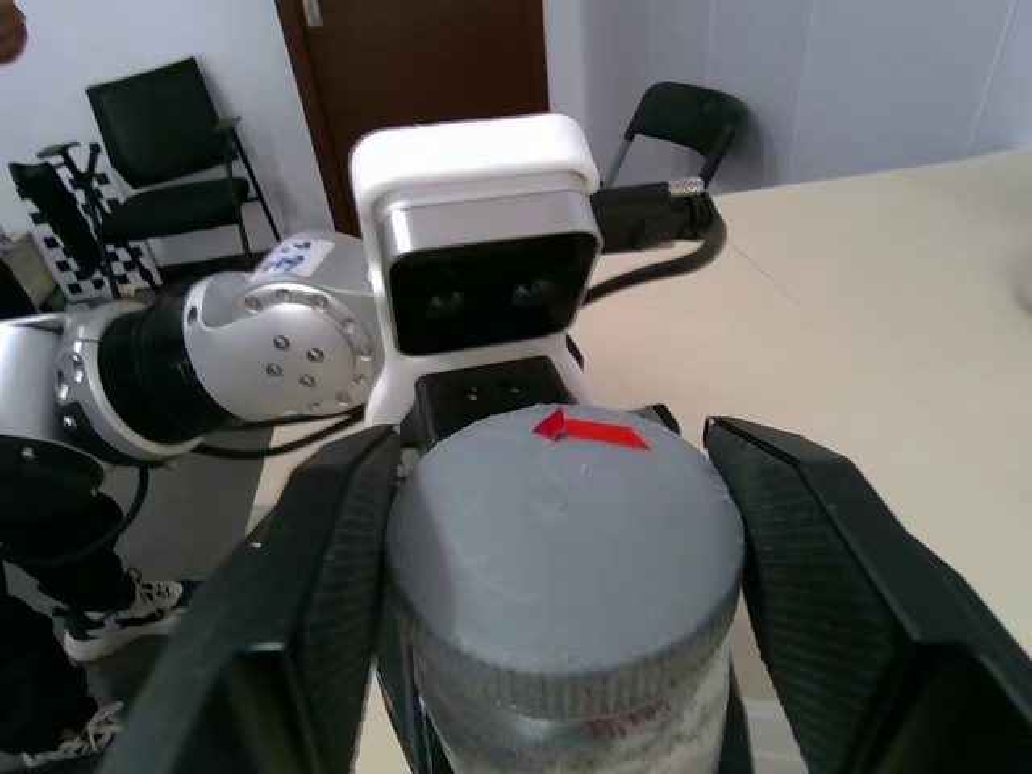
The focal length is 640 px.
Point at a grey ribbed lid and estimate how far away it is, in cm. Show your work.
Location: (565, 571)
Edge pixels: (389, 561), (742, 561)
Apparent size = 742 − 389 = 353 px
Actual size ≈ 4.4 cm
Depth = focal length × actual size ÷ apparent size = 640 × 4.4 ÷ 353 = 8.0 cm
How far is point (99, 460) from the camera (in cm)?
25.8
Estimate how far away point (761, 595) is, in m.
0.083
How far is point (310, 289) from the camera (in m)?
0.215
